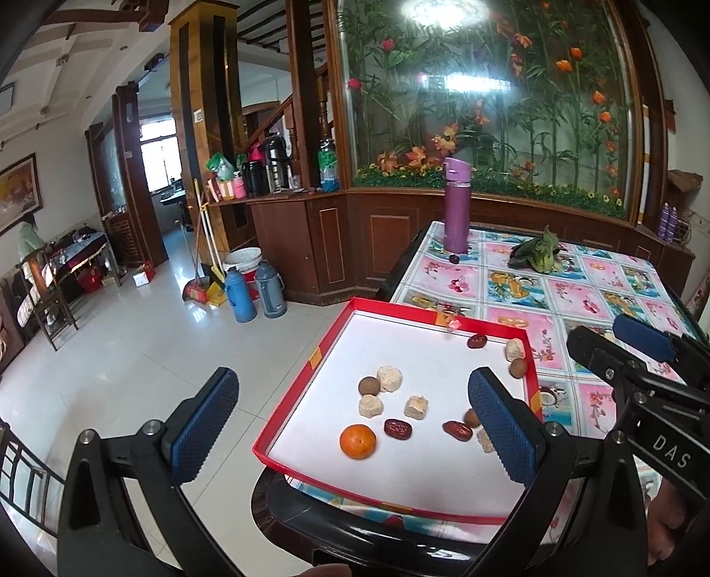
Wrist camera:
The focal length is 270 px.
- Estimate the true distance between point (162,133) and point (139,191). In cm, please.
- 233 cm.
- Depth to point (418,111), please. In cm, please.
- 117 cm.
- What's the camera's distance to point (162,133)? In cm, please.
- 355 cm.
